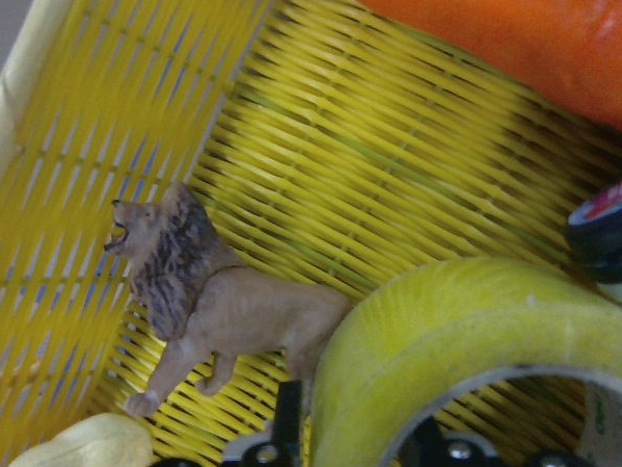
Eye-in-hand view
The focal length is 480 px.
What's the depth of the spot at [209, 233] in this frame in millimetres? Tell me briefly.
Roughly 164 mm.

Compute the depth of the spot at [101, 150] in camera coordinates. Report lengths in millimetres. Tell me briefly.
Roughly 163 mm.

Need depth of the spot at [360, 74] from the camera. Report lengths in millimetres. Tell me briefly.
Close to 176 mm.

Determine the distance from the spot at [101, 150] to the spot at [209, 233]. Report lengths in millimetres. Tell me briefly.
Just about 46 mm.

